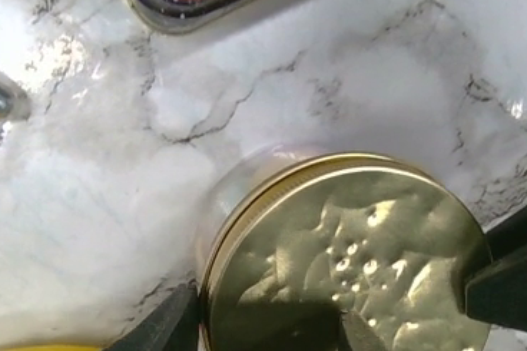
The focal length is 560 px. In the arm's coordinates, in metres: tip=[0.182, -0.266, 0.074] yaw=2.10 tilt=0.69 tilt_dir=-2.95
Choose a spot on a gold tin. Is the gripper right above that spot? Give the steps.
Gold tin: pixel (348, 229)
Spot straight below the gripper: (276, 325)
Offset right in the picture ~ 0.019 m
Offset up in the picture ~ 0.026 m
Picture right, in the arm's axes = (cos(yaw), sin(yaw)) = (cos(2.10), sin(2.10)) = (-0.505, 0.863)
Picture up, in the arm's axes = (-sin(yaw), cos(yaw)) = (-0.863, -0.505)
Move = offset right * picture right + offset up * picture up = 0.019 * (-0.505, 0.863) + 0.026 * (-0.863, -0.505) = (-0.032, 0.003) m
Goal = tip + move = (0.182, -0.266) + (-0.032, 0.003) = (0.150, -0.263) m
Length of the move = sqrt((-0.032)**2 + 0.003**2) = 0.032 m
Lined up (within 0.02 m)? 0.032 >= 0.02, so no
